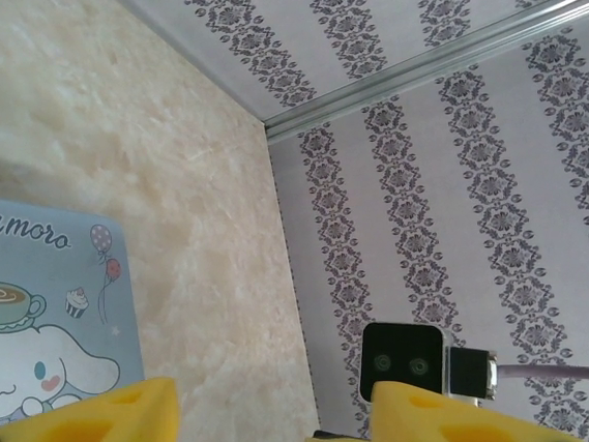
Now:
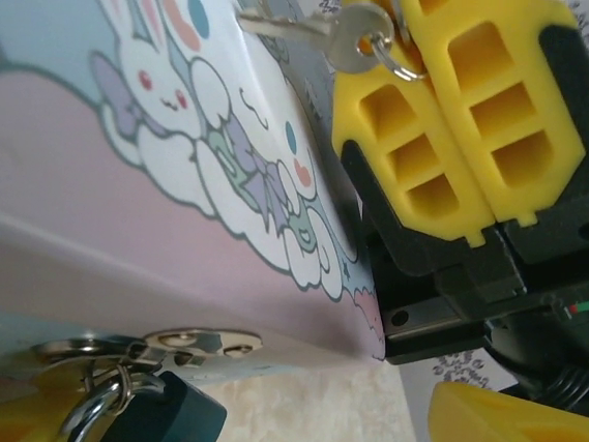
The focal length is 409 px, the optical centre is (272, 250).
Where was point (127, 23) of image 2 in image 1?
out of view
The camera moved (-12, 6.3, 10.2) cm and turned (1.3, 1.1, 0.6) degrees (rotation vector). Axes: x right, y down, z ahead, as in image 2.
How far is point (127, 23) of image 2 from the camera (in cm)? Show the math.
Match in image 1: out of view, so can't triangulate
Depth by eye: about 4.7 cm
